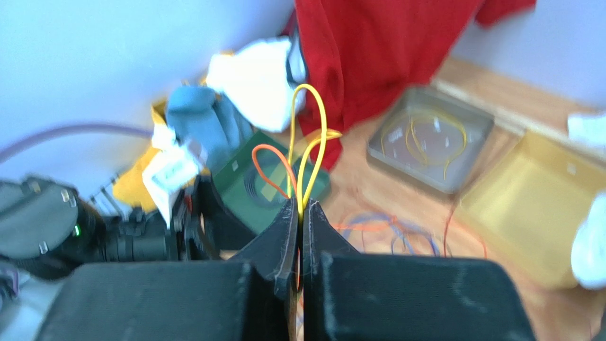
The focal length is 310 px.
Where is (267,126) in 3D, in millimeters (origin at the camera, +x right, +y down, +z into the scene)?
(-67, -92, 652)

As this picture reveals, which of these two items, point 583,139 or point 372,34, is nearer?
point 372,34

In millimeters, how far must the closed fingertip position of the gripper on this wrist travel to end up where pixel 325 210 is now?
462

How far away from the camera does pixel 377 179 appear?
2.016 feet

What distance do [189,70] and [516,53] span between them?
72.0cm

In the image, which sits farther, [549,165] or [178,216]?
[549,165]

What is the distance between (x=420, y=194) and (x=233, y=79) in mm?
475

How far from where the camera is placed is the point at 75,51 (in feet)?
1.776

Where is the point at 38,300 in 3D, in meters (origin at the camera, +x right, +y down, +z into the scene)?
(-0.535, 0.268, 0.620)

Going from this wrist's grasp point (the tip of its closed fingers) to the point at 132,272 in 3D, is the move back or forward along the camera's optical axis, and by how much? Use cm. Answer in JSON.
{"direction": "back", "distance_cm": 11.6}

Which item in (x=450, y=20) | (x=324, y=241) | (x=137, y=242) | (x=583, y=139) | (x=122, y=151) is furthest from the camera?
(x=122, y=151)

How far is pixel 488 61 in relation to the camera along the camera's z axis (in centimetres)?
68.0

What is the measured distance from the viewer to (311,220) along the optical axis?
0.107 metres

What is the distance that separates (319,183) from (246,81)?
28.7cm

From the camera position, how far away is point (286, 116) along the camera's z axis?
585 mm

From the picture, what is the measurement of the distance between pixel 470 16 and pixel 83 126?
76.4 cm

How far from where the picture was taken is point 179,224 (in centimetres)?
28.3

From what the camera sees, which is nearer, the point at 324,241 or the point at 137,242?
the point at 324,241

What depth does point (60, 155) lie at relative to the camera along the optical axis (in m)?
0.614

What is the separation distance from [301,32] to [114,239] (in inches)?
13.58

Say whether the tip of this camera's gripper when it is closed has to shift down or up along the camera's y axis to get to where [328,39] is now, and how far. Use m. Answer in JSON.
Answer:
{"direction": "up", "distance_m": 0.202}

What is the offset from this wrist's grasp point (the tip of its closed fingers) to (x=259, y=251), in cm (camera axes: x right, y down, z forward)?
(-1.0, 0.5, -6.8)

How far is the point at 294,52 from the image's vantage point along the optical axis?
0.478m

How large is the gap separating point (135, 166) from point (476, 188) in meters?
0.723

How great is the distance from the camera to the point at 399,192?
1.946 feet

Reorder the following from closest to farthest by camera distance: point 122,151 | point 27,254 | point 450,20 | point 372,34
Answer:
1. point 27,254
2. point 372,34
3. point 450,20
4. point 122,151

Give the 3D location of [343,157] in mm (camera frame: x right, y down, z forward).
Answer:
(95, -27, 655)
